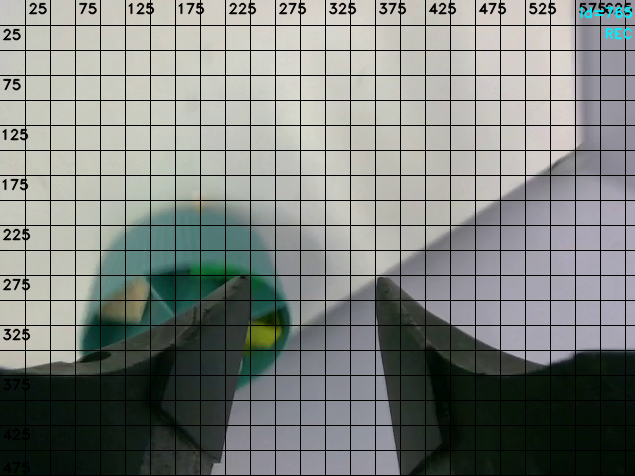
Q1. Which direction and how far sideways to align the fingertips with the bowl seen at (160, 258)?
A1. left 4.5 inches

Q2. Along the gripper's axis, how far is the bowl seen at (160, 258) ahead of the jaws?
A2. about 3.3 inches

